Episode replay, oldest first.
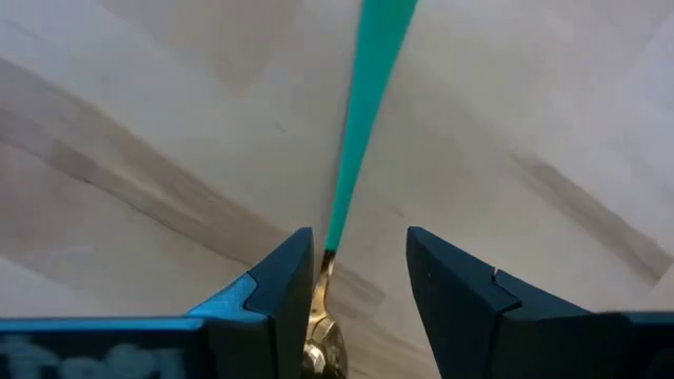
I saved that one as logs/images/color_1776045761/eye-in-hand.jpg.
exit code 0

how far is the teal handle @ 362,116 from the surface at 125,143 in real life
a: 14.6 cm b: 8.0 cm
b
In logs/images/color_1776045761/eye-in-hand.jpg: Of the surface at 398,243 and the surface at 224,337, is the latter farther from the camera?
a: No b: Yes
a
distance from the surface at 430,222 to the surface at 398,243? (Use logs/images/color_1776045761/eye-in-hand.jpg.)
1.4 cm
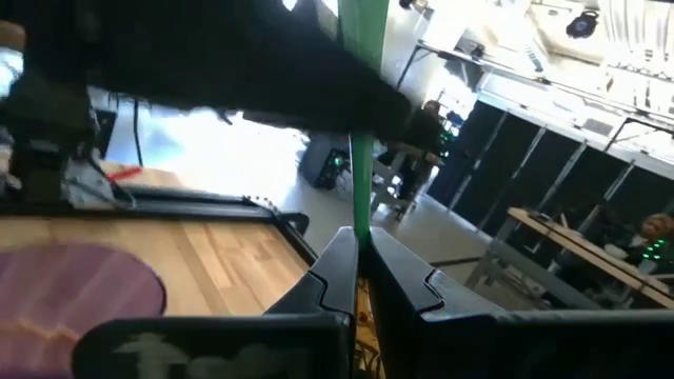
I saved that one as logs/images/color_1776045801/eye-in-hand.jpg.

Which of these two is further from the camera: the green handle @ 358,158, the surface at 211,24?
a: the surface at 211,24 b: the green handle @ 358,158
b
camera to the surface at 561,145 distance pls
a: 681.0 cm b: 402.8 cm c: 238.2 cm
b
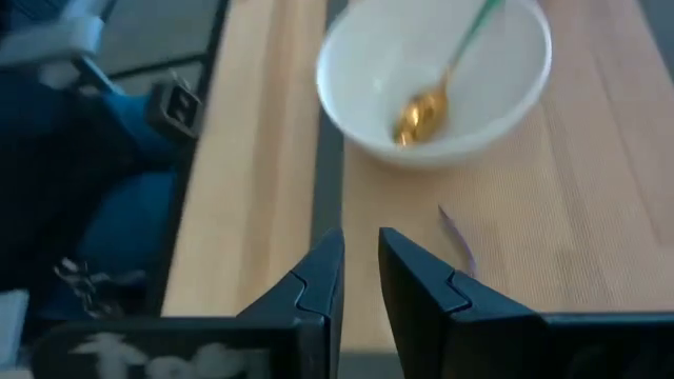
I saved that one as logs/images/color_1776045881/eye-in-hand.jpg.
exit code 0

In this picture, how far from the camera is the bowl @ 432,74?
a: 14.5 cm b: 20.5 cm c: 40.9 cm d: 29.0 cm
d
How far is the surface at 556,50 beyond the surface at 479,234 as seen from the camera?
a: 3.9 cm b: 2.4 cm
a
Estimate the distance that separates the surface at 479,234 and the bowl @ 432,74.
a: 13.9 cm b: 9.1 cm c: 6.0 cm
a
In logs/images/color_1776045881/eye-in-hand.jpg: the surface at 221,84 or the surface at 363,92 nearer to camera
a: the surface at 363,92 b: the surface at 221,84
a
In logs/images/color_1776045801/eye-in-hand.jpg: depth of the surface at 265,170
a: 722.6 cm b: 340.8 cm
b
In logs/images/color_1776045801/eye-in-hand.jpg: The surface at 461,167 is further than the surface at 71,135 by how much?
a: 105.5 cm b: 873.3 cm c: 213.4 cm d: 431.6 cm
d
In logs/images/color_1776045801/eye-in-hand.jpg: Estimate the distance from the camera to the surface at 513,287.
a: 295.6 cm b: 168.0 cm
a
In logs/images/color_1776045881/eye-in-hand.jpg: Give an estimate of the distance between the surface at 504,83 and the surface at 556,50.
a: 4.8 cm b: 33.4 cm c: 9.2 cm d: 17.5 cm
c
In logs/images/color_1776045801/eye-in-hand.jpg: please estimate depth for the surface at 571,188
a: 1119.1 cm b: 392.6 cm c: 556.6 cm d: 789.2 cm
b
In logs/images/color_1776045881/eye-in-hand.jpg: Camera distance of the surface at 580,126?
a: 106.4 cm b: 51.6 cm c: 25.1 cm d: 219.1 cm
c
